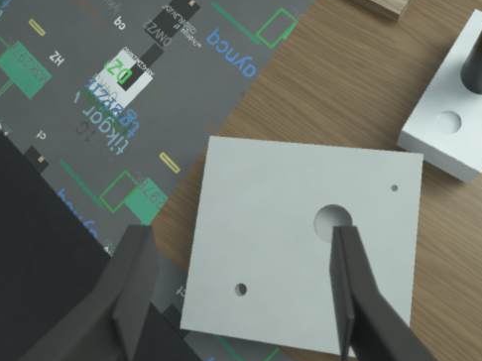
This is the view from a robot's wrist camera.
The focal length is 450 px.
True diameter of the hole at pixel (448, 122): 0.7 in
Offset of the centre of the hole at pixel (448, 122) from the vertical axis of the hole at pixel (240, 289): 7.2 in
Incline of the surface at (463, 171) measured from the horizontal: 90°
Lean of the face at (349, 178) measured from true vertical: 90°
